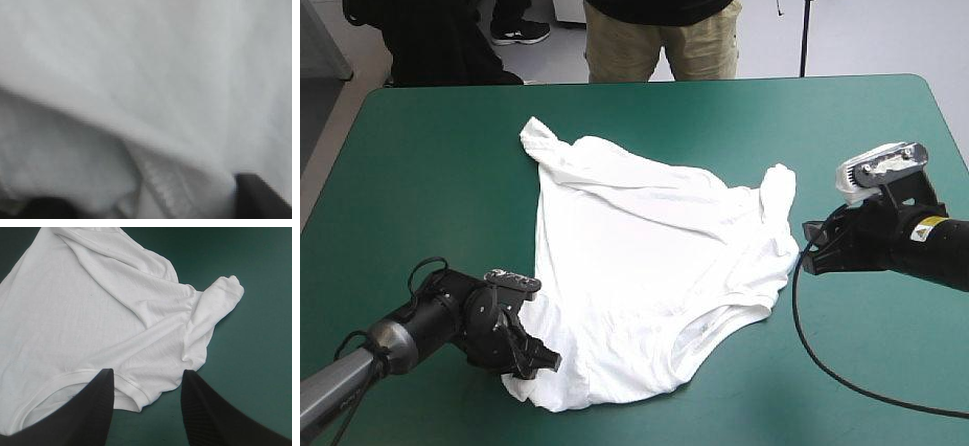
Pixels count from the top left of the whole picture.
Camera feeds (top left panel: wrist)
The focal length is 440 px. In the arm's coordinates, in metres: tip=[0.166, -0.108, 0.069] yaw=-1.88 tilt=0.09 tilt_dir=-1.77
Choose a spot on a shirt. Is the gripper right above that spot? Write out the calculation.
Shirt: at (162, 194)
Where the gripper would land: (156, 207)
Offset right in the picture: about 0.000 m
Offset up in the picture: about 0.009 m
Picture right, in the arm's axes = (cos(yaw), sin(yaw)) = (cos(-1.88), sin(-1.88)) = (-0.304, -0.953)
Picture up, in the arm's axes = (-sin(yaw), cos(yaw)) = (0.953, -0.304)
Move = offset right * picture right + offset up * picture up = 0.000 * (-0.304, -0.953) + 0.009 * (0.953, -0.304) = (0.009, -0.003) m
Target = tip + move = (0.166, -0.108) + (0.009, -0.003) = (0.175, -0.111) m
Distance to move = sqrt(0.009^2 + (-0.003)^2) = 0.009 m
Lined up (within 0.02 m)? 0.009 < 0.02, so yes
